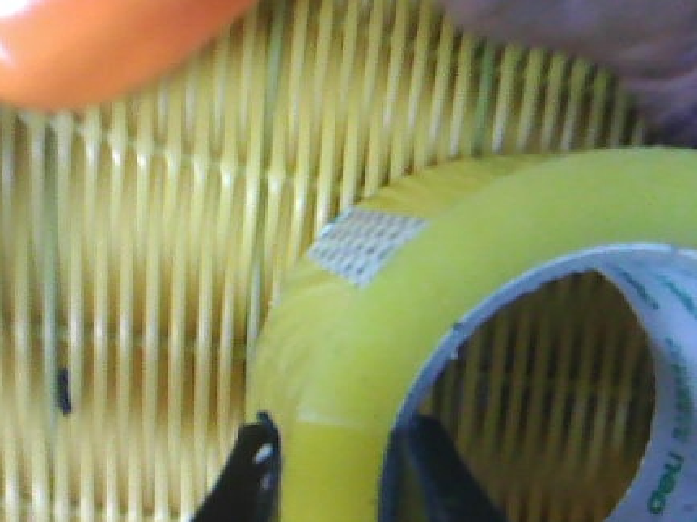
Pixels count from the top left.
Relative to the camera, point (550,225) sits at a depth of 10 cm.
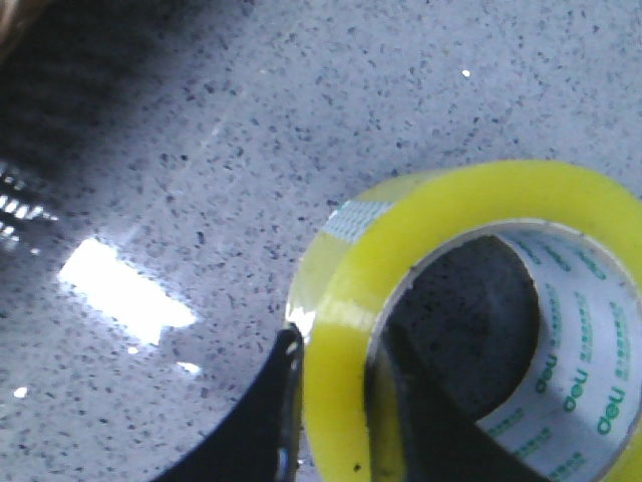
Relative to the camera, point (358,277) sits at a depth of 10 cm.
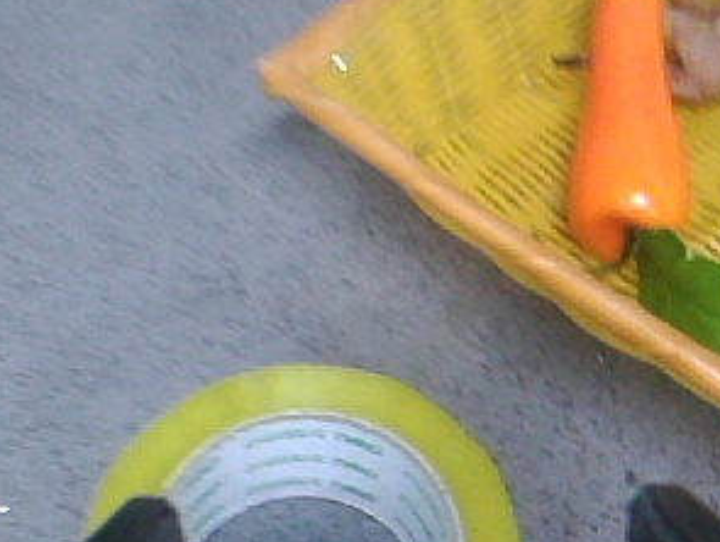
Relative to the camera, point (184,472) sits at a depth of 32 cm.
